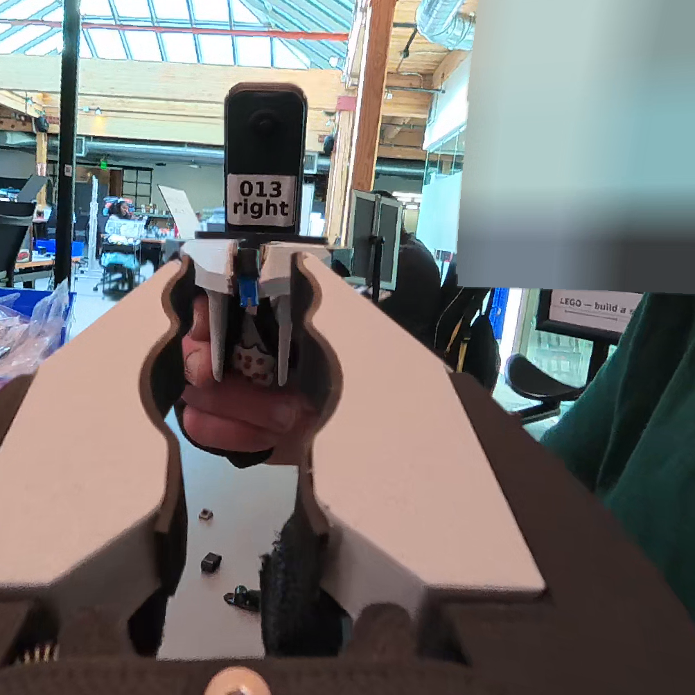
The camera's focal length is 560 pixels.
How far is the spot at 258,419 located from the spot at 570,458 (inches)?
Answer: I'd say 9.7 inches.
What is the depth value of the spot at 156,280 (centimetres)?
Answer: I'd estimate 11.3 centimetres.
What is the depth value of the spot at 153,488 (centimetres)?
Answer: It's 7.1 centimetres away.
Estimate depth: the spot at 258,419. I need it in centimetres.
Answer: Somewhere near 27.6 centimetres.
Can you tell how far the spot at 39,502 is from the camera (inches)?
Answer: About 2.6 inches from the camera.
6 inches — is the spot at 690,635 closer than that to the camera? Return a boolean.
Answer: true
